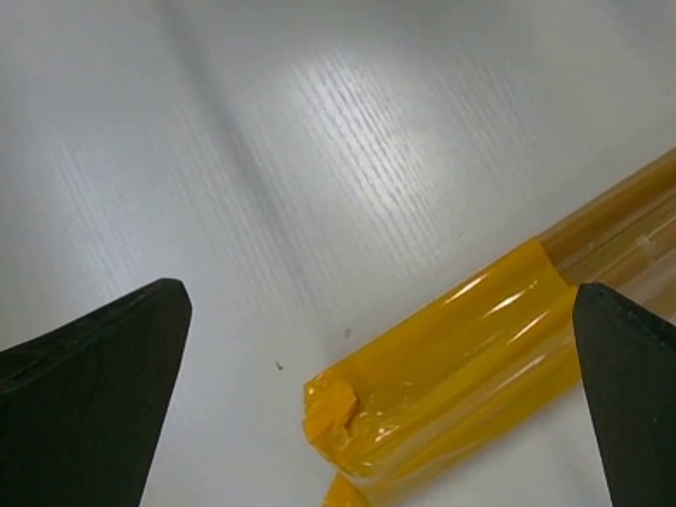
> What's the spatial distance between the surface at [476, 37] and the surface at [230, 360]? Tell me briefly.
Close to 0.213 meters.
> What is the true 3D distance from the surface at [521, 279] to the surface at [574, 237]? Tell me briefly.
Approximately 0.032 meters.
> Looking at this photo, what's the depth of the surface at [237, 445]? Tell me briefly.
0.350 meters.
